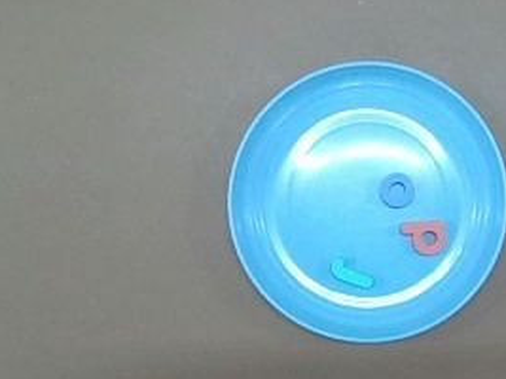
Q1. depth of the blue plate
A1. It's about 53.8 cm away.

Q2. the blue plate, width
A2. Looks like 19.9 cm.

